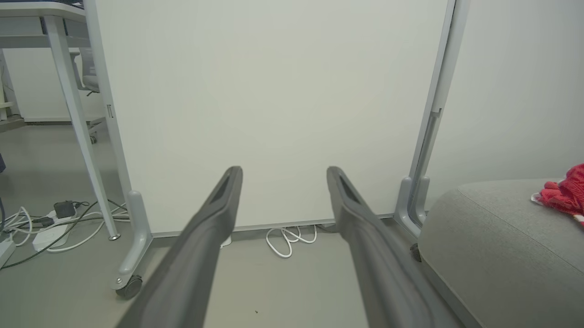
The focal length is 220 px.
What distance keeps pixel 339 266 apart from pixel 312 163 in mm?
360

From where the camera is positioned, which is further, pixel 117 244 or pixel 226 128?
pixel 117 244

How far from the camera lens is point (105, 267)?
70.4 cm

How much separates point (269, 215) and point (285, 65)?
506 mm

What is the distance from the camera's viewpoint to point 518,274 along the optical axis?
385mm

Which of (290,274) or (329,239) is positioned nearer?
(290,274)

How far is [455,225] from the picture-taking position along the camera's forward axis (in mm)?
534

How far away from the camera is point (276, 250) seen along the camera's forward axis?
796 millimetres

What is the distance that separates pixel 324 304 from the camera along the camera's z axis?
61.9 cm

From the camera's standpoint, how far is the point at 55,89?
7.983 ft

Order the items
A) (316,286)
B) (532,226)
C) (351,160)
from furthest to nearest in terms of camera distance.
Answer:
(351,160), (316,286), (532,226)

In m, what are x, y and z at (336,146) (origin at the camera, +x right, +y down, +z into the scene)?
(0.151, -0.038, 0.752)

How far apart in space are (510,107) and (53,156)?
2.75 meters

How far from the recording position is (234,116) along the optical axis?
0.66 m

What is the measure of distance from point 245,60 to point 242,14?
4.42 inches

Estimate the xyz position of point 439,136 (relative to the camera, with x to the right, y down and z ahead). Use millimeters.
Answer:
(540, -77, 808)

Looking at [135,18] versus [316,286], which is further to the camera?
[316,286]

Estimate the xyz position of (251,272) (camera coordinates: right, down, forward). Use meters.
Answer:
(-0.132, 0.372, 0.712)

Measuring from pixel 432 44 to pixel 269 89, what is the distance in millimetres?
528

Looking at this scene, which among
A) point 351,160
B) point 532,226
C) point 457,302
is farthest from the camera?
point 351,160

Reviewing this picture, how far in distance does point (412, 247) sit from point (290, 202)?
463 millimetres

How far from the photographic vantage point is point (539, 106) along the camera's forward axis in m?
0.83

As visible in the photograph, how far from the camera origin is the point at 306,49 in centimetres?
62.8
